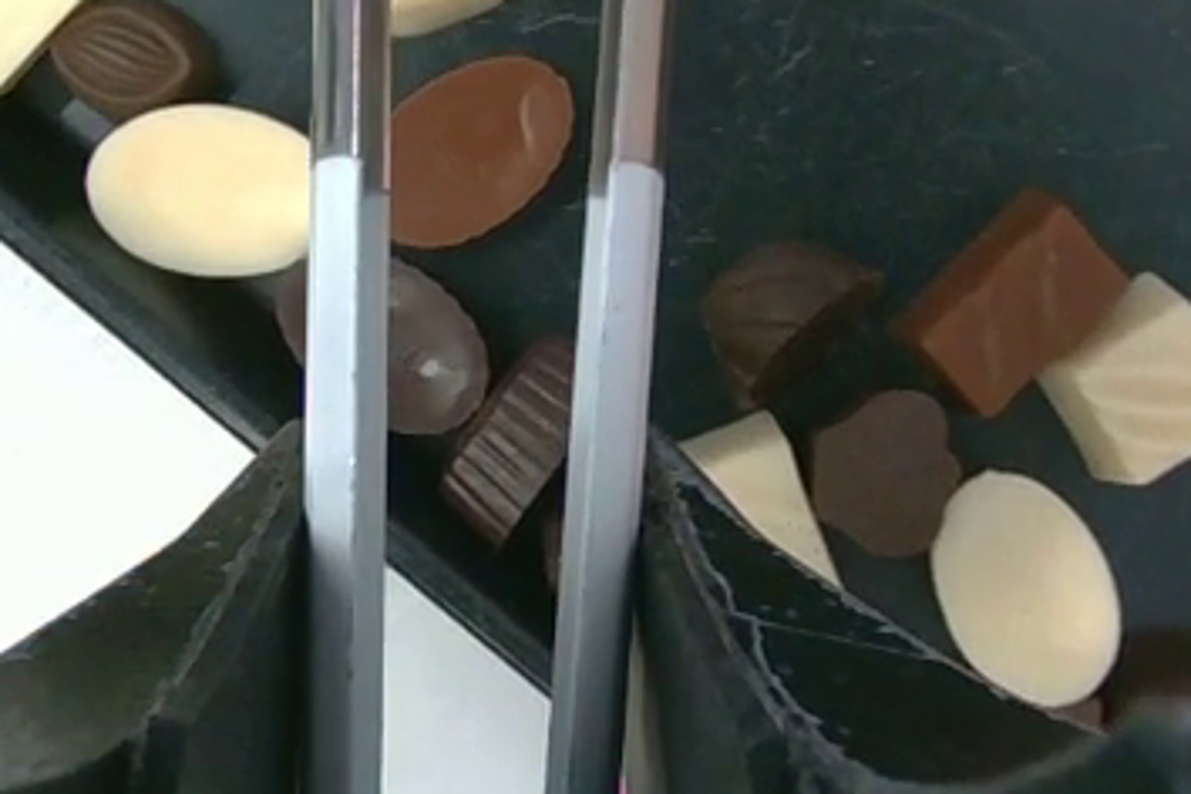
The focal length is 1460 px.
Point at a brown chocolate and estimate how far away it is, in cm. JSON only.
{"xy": [1024, 294], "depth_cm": 23.4}
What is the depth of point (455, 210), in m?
0.23
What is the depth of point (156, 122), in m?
0.23
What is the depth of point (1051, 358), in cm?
23.5
